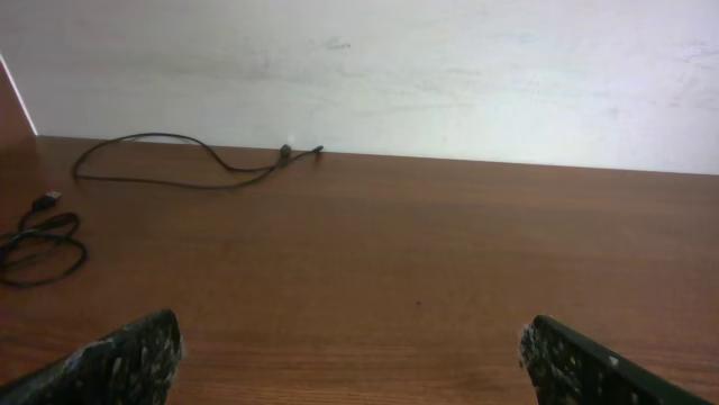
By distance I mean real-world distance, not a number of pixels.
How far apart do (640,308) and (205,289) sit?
1.355 feet

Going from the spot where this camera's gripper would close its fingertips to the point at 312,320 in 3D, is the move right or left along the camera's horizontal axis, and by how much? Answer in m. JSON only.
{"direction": "left", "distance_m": 0.040}

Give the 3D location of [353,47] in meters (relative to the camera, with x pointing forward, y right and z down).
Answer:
(0.547, -0.011, -0.233)

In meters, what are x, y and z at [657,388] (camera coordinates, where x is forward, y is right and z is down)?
(0.060, 0.050, 0.031)

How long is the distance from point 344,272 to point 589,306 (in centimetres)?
23.7

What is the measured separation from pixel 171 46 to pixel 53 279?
377 mm

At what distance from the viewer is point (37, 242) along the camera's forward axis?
37.9 centimetres

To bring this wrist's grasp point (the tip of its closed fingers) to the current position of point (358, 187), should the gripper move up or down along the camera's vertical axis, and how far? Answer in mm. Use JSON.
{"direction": "up", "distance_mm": 56}

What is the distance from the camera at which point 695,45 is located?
53.3 cm

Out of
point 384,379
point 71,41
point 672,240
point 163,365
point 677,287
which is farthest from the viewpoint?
point 71,41

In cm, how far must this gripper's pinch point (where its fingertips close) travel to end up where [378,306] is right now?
24.3

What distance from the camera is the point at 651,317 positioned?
0.338 metres

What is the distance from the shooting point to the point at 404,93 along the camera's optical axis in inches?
22.83

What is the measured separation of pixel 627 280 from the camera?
38.0 cm

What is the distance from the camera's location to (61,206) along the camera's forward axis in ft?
1.441

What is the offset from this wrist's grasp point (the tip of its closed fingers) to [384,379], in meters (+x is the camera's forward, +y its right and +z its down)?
(0.174, 0.019, 0.097)

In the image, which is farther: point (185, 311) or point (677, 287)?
point (677, 287)

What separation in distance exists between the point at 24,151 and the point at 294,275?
527 millimetres

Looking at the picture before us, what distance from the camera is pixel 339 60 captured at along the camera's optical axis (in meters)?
0.556

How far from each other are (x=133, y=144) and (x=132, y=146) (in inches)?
0.45

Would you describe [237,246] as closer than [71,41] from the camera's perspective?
Yes

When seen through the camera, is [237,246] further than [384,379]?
Yes

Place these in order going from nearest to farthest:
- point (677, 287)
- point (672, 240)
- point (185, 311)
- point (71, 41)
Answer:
1. point (185, 311)
2. point (677, 287)
3. point (672, 240)
4. point (71, 41)

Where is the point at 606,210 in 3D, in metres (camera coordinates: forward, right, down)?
(0.506, 0.343, 0.011)

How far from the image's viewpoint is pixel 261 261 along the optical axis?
375 mm

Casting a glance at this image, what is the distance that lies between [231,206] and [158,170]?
0.162m

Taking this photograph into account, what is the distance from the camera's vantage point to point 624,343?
309mm
